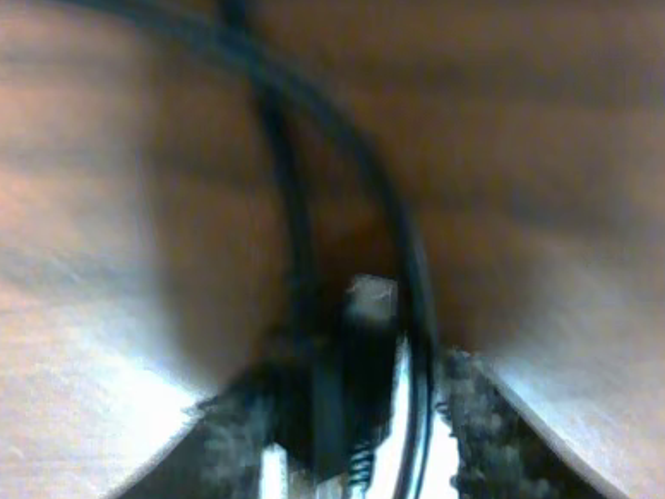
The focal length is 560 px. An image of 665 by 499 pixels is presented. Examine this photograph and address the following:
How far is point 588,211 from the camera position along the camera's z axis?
88 millimetres

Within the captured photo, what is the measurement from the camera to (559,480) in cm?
5.9

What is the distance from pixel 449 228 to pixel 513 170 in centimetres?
1.4

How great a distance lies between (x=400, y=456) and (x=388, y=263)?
1.54 inches

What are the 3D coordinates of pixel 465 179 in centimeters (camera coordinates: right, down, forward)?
(2.1, -1.1, 8.7)

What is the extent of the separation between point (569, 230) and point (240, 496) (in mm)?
64

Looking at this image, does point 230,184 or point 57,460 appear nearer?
point 230,184

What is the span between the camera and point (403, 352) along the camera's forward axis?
9.7cm

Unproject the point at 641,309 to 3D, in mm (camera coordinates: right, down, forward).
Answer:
(53, 10, 94)

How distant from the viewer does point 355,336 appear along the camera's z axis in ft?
0.311

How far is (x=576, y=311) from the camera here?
94 mm

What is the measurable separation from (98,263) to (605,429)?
96 mm

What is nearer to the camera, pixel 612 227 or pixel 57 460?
pixel 612 227

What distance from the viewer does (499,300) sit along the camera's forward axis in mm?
94

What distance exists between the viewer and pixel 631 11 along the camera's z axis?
0.253ft

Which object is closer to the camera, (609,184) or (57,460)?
(609,184)

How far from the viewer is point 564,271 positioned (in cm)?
9.2

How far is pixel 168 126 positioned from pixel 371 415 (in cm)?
6.0

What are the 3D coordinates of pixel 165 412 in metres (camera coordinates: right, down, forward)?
(-0.031, 0.030, 0.105)

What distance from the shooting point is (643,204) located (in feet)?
0.286

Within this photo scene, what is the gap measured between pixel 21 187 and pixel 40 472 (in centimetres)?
5.8
